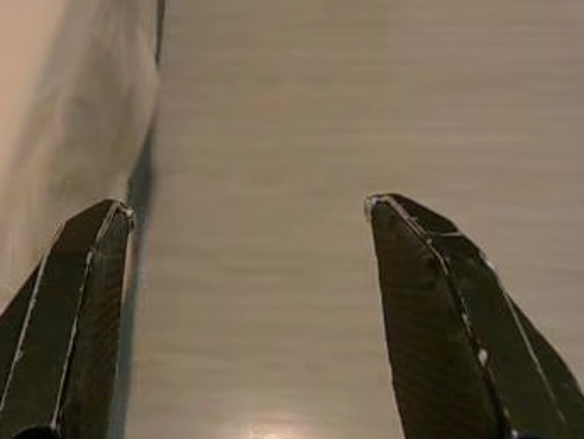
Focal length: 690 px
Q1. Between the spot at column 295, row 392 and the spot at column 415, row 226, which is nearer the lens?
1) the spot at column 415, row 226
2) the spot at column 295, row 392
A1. 1)

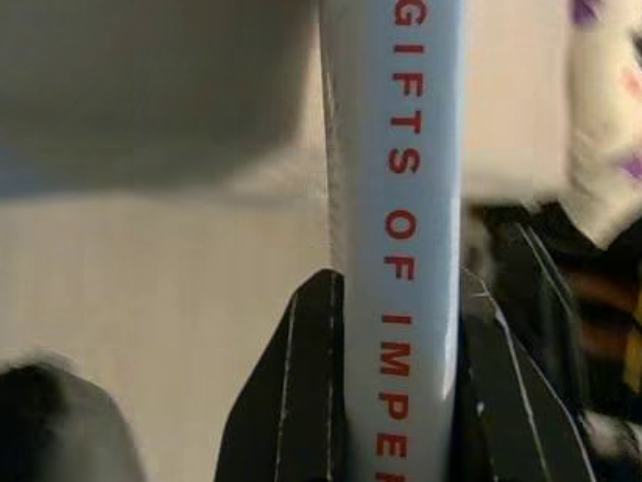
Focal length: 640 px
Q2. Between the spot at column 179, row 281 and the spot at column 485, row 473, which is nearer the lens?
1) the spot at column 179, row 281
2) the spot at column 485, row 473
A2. 2)

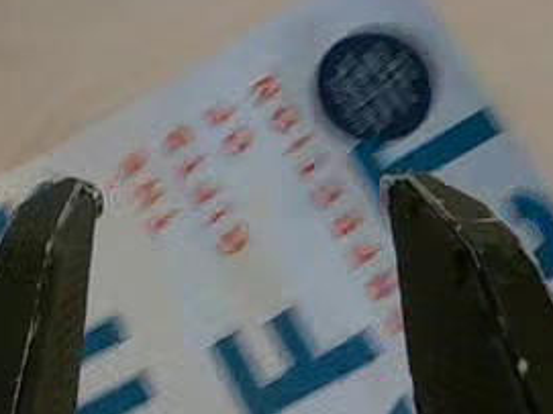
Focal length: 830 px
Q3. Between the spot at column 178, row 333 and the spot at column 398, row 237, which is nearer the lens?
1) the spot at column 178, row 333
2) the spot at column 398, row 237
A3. 2)

